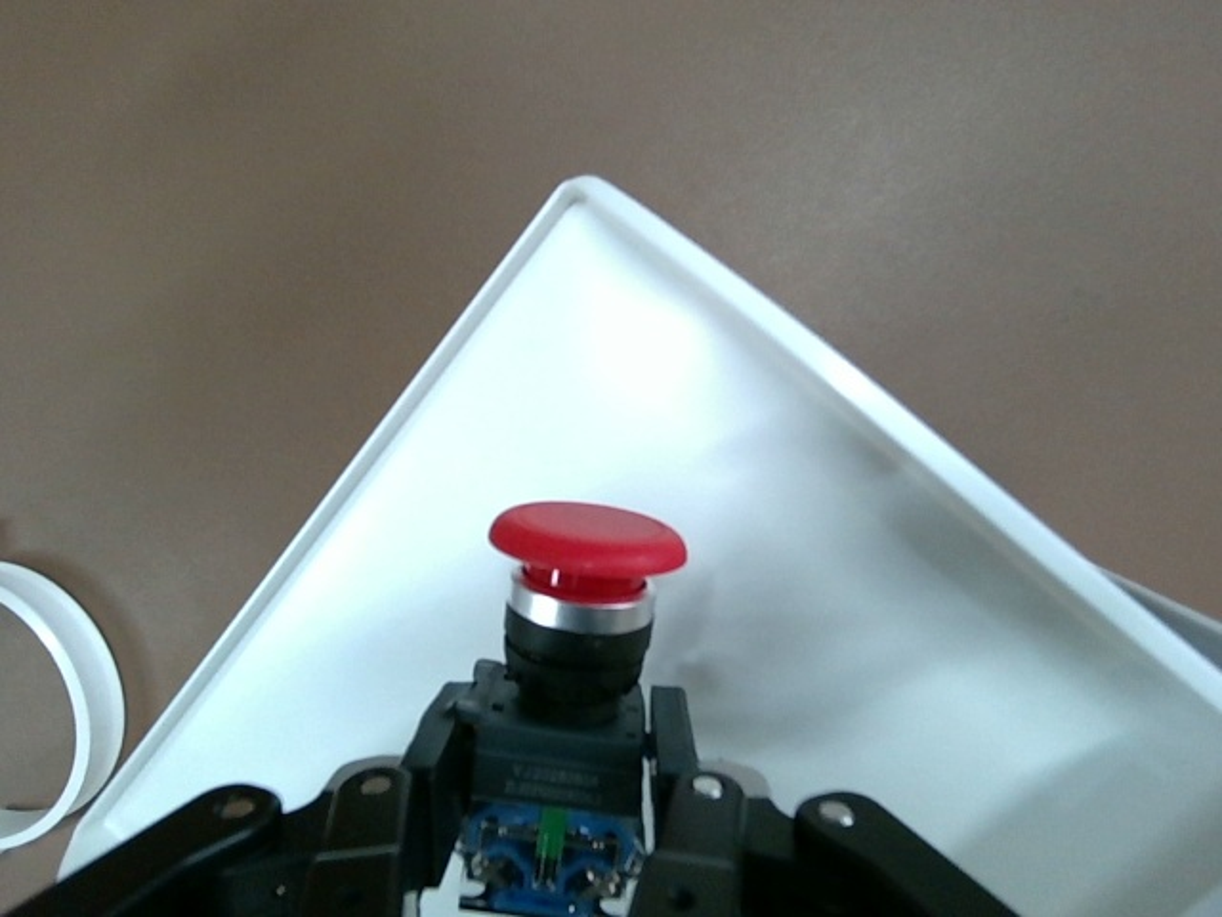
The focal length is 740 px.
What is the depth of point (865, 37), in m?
0.305
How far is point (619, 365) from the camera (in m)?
0.194
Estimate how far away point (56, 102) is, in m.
0.381
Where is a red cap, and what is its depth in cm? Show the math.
Location: (583, 553)
Edge pixels: (506, 553), (686, 553)
Span in the image = 686 − 506 = 180 px
Physical span ≈ 3.7 cm
Distance = focal length × physical span ÷ span in the image = 740 × 3.7 ÷ 180 = 15.2 cm
